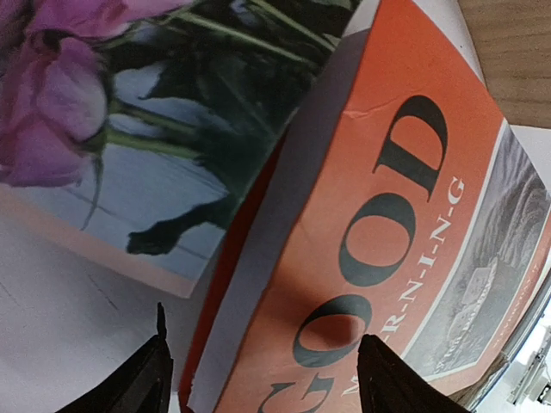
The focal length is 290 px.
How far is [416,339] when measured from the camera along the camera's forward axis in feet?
0.374

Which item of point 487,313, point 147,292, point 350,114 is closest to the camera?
point 350,114

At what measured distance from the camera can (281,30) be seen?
0.182 ft

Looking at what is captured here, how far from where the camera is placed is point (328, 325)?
8.7cm

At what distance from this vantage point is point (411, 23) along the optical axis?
0.224 ft

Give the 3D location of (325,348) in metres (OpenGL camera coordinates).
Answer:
(0.020, -0.050, -0.090)

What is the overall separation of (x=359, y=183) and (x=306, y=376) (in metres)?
0.070

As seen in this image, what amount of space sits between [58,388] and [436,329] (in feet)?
0.603

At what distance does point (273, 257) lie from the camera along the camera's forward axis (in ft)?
0.246

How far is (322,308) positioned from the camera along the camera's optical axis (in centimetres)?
8.4

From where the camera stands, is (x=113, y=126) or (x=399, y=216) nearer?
(x=113, y=126)

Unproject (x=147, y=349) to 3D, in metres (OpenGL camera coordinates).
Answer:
(-0.035, -0.043, -0.073)

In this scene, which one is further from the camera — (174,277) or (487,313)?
(487,313)

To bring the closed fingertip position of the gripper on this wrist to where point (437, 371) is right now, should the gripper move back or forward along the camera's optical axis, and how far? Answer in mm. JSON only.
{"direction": "forward", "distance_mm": 46}

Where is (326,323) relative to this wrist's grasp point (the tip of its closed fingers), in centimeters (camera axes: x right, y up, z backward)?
(1.9, 1.4, 0.7)

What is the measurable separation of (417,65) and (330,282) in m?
0.070

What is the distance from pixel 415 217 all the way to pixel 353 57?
5.4 cm

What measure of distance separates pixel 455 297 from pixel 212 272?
0.115 m

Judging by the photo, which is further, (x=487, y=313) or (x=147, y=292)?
(x=487, y=313)

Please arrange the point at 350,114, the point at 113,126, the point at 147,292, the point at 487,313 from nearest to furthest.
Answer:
1. the point at 113,126
2. the point at 350,114
3. the point at 147,292
4. the point at 487,313

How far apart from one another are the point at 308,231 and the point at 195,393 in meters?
0.075

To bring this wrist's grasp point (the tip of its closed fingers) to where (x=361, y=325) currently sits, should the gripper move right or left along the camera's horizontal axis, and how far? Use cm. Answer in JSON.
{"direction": "right", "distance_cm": 3.3}

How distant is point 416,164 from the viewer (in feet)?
0.270

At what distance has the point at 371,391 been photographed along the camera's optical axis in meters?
0.062

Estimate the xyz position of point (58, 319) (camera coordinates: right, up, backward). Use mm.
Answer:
(-82, -46, -89)

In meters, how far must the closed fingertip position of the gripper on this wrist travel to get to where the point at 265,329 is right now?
0.022

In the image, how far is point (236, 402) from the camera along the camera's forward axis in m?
0.083
